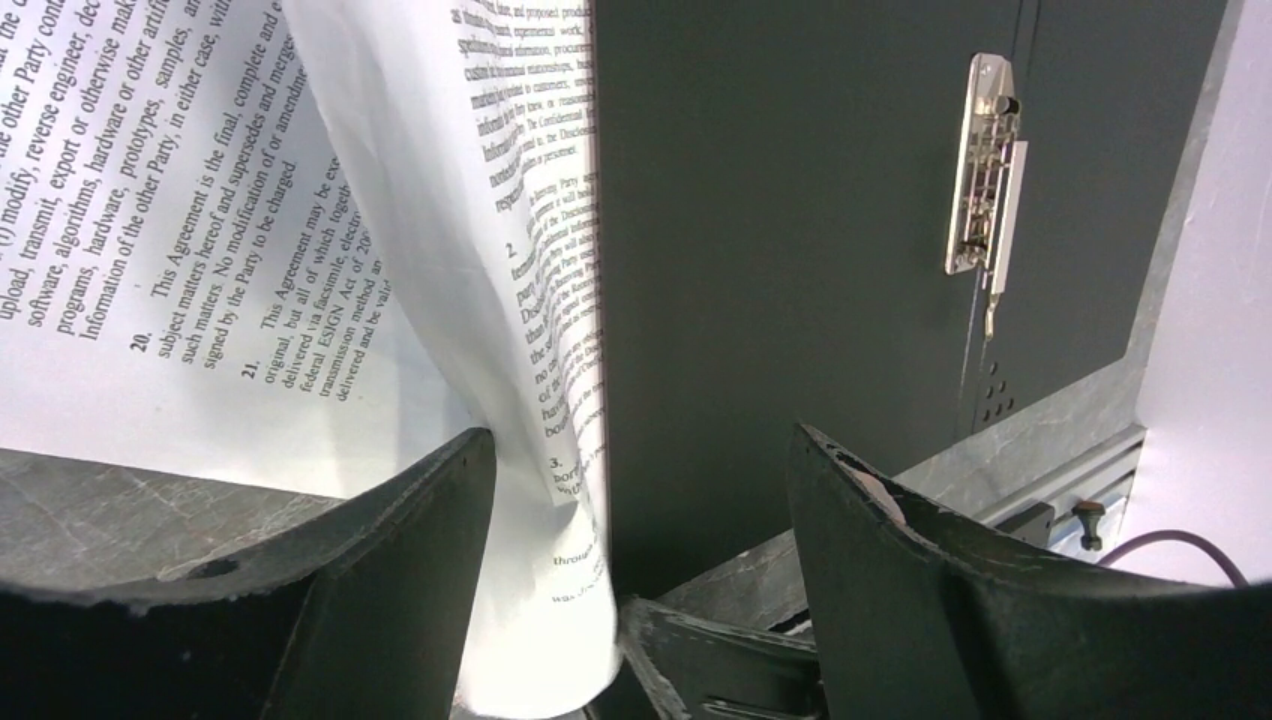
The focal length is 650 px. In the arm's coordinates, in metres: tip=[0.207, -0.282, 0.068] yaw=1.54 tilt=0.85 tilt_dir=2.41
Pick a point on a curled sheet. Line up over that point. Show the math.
Curled sheet: pixel (447, 81)
Spot straight below the gripper: (526, 385)
Offset right in the image ≈ -0.035 m
Offset up in the image ≈ 0.076 m
Image right, in the arm's axes = (cos(yaw), sin(yaw)) = (cos(1.54), sin(1.54)) = (0.031, 1.000)
Image up, in the arm's axes = (-sin(yaw), cos(yaw)) = (-1.000, 0.031)
Move = offset right · image right + offset up · image up = -0.035 · (0.031, 1.000) + 0.076 · (-1.000, 0.031) = (-0.077, -0.033) m
New position = tip + move = (0.207, -0.282) + (-0.077, -0.033) = (0.130, -0.315) m
Length of the move = √((-0.077)² + (-0.033)²) = 0.084 m
Lined up already (within 0.02 m)? 0.084 ≥ 0.02, so no
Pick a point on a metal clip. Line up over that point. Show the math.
Metal clip: pixel (992, 150)
Spot straight below the gripper: (526, 385)
Offset right in the image ≈ 0.244 m
Offset up in the image ≈ 0.073 m
Image right, in the arm's axes = (cos(yaw), sin(yaw)) = (cos(1.54), sin(1.54)) = (0.031, 1.000)
Image up, in the arm's axes = (-sin(yaw), cos(yaw)) = (-1.000, 0.031)
Move = offset right · image right + offset up · image up = 0.244 · (0.031, 1.000) + 0.073 · (-1.000, 0.031) = (-0.065, 0.246) m
New position = tip + move = (0.207, -0.282) + (-0.065, 0.246) = (0.142, -0.036) m
Length of the move = √((-0.065)² + 0.246²) = 0.254 m
Lined up already (within 0.02 m)? 0.254 ≥ 0.02, so no
